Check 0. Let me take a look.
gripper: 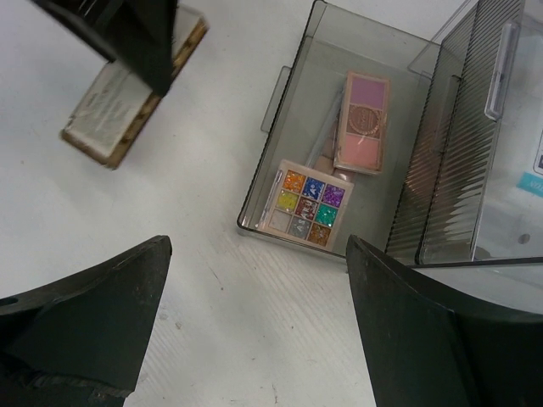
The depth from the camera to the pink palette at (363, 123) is 12.8 inches.
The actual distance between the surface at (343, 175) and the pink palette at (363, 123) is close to 2.1 inches.
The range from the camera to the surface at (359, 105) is 13.0 inches.
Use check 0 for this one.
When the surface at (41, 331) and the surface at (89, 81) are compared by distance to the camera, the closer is the surface at (41, 331).
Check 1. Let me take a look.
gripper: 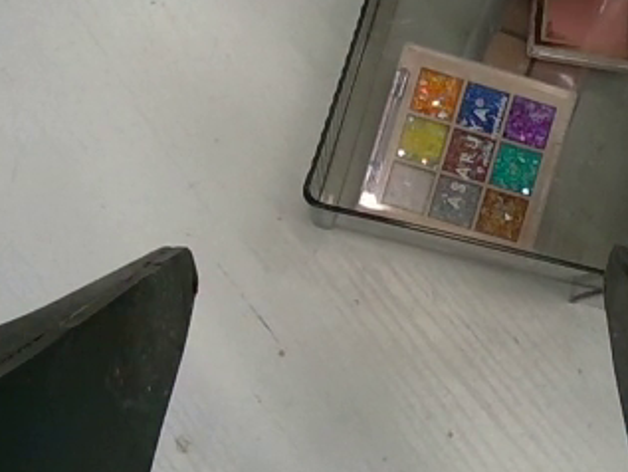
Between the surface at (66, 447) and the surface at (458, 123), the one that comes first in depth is the surface at (66, 447).
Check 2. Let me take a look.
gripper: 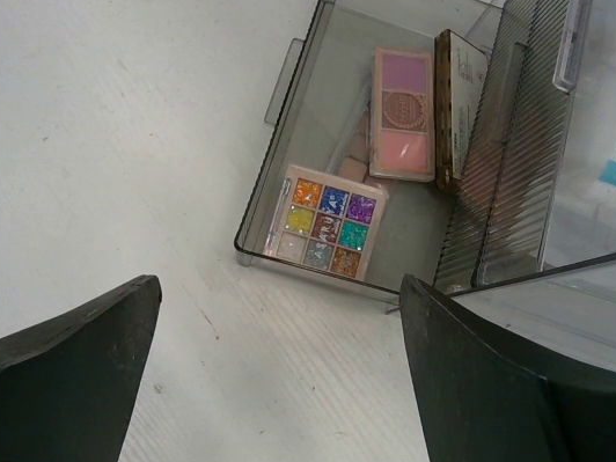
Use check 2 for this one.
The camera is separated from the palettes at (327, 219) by 12.2 inches.
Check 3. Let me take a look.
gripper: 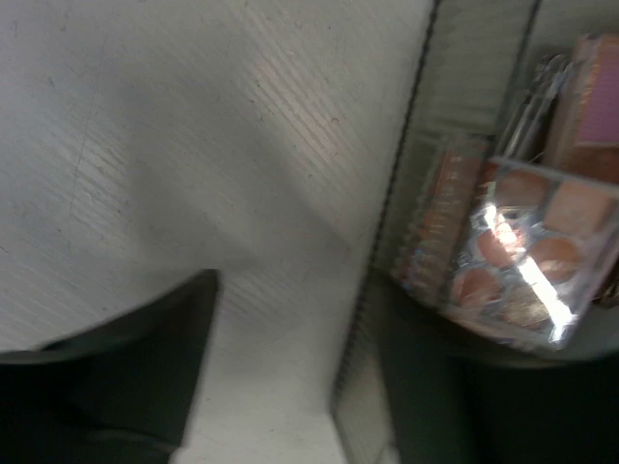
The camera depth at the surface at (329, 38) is 5.1 inches.
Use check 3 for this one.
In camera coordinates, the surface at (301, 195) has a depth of 5.8 inches.
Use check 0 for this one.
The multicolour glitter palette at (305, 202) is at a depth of 12.0 inches.
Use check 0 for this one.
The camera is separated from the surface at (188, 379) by 10.9 inches.
